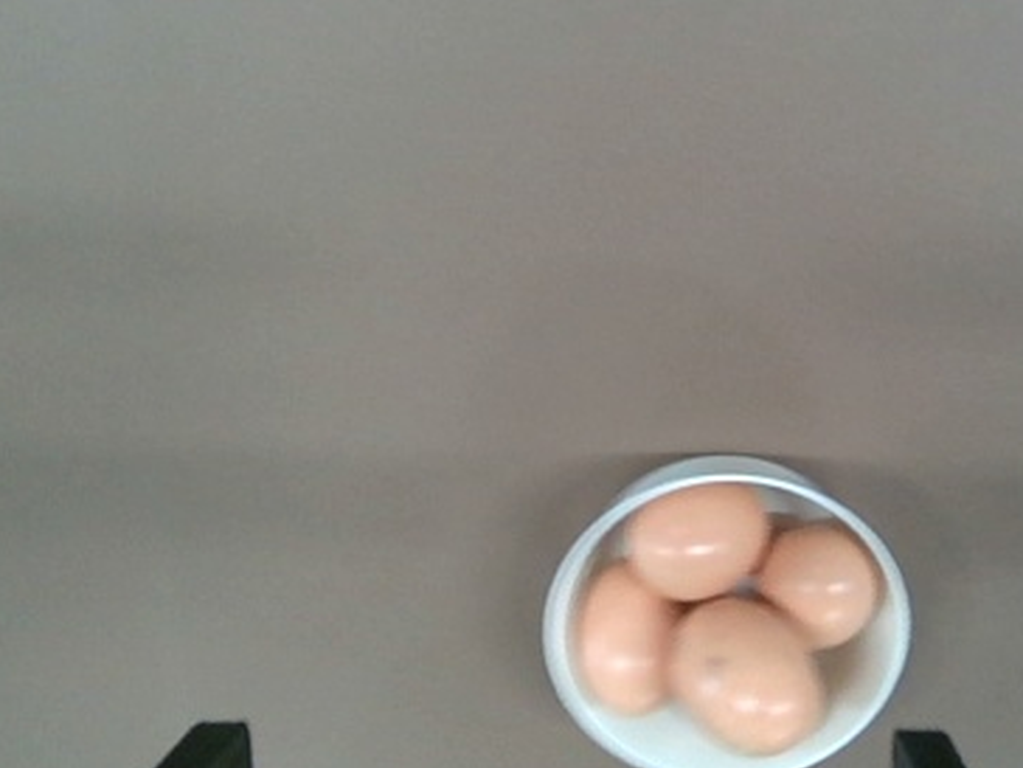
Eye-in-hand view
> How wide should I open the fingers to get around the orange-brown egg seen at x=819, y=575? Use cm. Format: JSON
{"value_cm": 4.0}
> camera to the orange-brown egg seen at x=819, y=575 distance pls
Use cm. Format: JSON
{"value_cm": 35.5}
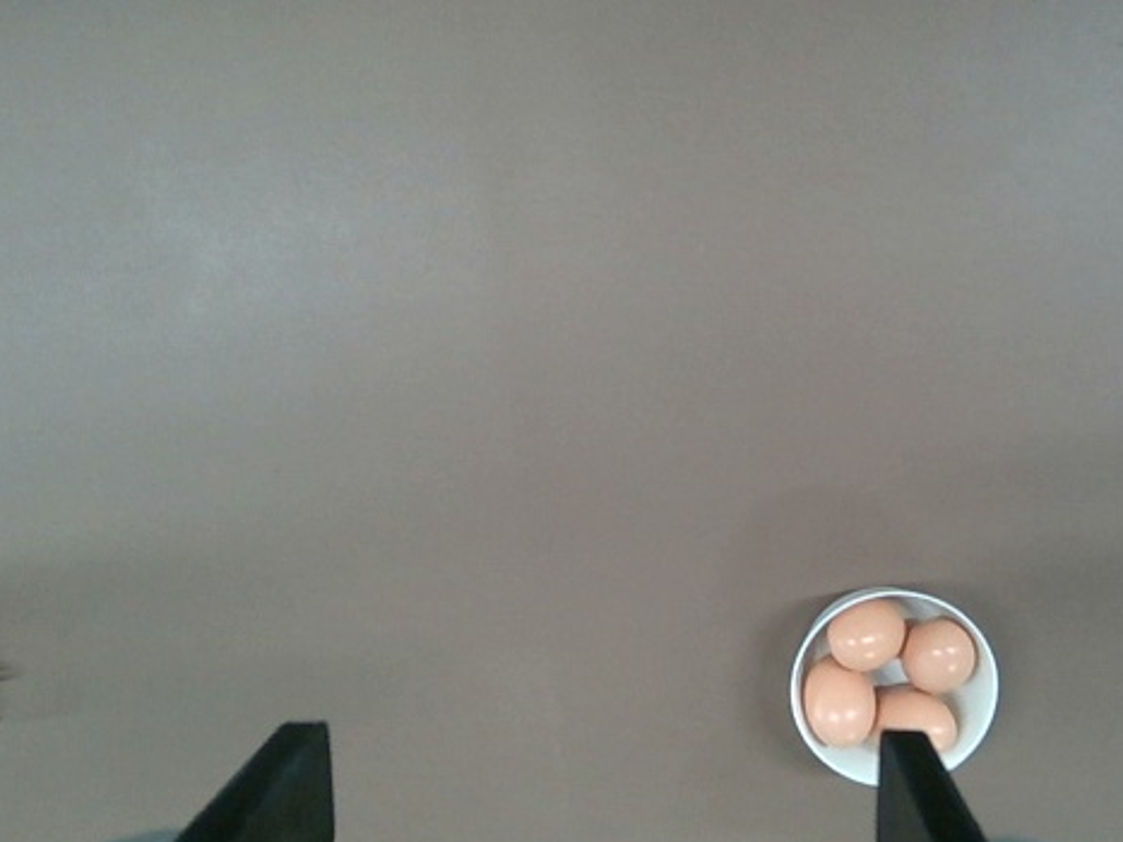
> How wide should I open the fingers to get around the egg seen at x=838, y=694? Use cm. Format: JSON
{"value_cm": 4.3}
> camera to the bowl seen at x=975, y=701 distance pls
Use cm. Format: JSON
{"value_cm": 54.0}
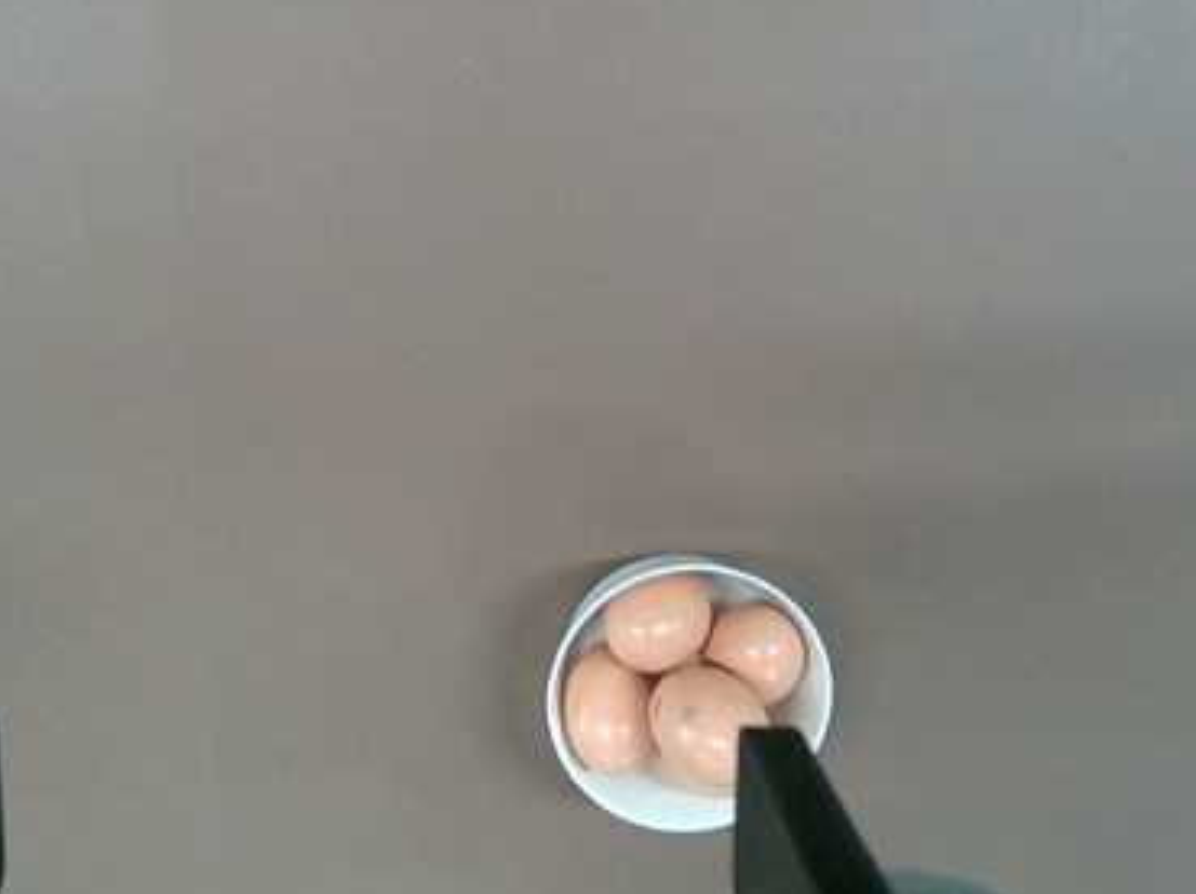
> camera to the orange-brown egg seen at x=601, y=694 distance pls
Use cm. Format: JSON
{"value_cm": 51.7}
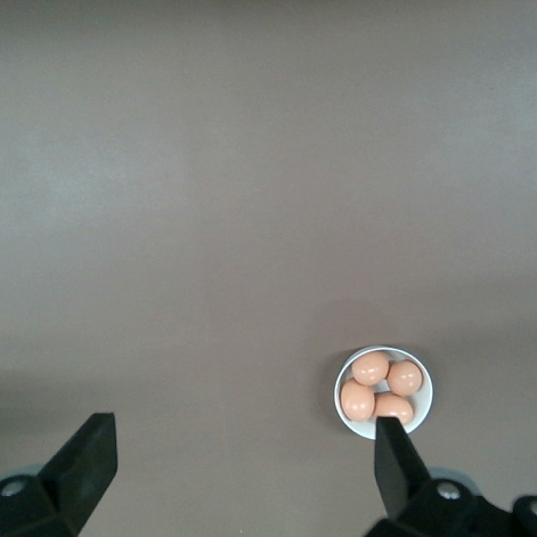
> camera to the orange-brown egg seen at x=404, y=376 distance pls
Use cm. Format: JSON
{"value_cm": 52.8}
